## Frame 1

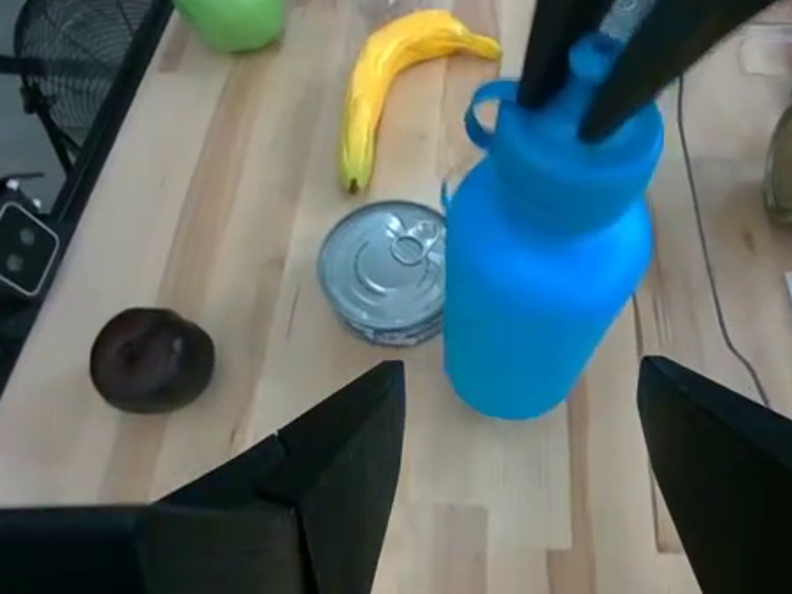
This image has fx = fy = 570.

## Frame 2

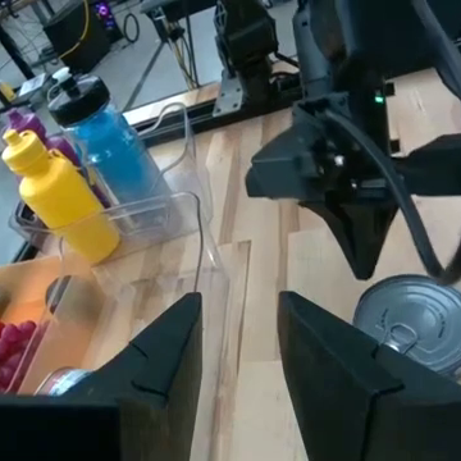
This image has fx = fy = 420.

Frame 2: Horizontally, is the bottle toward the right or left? left
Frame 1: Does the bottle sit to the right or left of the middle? right
